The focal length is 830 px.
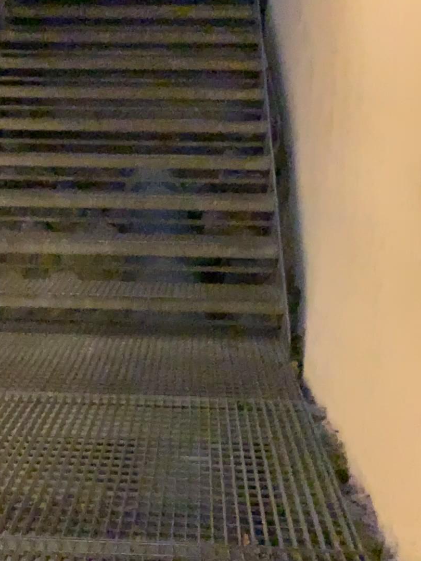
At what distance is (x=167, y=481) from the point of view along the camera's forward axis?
1990 millimetres

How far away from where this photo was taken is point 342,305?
2.61 metres

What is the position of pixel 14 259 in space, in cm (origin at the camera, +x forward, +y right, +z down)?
(350, -83, -9)

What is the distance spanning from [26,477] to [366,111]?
1424mm

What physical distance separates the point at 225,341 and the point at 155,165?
117 centimetres

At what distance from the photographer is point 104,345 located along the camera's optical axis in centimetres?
300

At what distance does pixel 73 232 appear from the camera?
11.9 feet

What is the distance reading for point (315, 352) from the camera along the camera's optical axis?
9.68 ft

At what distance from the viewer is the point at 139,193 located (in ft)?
12.4

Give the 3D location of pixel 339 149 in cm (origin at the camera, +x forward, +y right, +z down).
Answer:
(297, 45, -46)

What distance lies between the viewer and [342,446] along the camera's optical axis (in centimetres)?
232

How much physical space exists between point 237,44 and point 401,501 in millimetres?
3723

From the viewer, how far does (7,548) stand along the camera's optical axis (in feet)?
5.34

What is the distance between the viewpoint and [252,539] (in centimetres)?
172

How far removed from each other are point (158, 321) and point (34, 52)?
233 cm

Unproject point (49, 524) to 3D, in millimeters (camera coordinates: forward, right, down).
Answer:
(1744, -339, 516)
